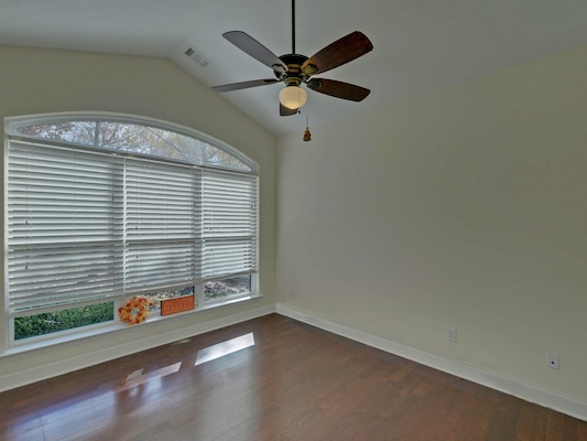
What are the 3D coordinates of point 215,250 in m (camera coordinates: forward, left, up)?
(3.97, 1.03, -0.40)

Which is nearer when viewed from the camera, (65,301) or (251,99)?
(65,301)

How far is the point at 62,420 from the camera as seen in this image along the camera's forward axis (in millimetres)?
2107

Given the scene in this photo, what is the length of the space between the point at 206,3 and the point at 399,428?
3.44 meters

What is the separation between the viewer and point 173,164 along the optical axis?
3487 millimetres

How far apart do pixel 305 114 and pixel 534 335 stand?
3126 mm

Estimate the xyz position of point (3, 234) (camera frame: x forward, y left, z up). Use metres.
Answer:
(2.45, 2.40, -0.11)

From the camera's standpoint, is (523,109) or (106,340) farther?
(106,340)

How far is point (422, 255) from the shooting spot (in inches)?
121

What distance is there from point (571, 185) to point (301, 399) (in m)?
2.59

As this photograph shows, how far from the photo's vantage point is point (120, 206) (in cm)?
312

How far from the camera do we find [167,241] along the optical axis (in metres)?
3.48

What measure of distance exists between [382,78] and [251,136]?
194cm

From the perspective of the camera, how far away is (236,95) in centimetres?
374

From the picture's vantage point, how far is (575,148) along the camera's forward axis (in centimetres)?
227

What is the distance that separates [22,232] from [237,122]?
259 cm

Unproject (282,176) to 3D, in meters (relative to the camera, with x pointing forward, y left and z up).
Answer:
(4.49, 0.17, 0.64)

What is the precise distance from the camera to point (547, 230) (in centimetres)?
239

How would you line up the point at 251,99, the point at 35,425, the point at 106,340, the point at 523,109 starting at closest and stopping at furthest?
1. the point at 35,425
2. the point at 523,109
3. the point at 106,340
4. the point at 251,99

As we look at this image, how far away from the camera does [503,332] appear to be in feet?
8.52

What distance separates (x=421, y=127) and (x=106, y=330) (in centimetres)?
373

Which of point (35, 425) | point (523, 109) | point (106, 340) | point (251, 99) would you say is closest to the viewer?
point (35, 425)
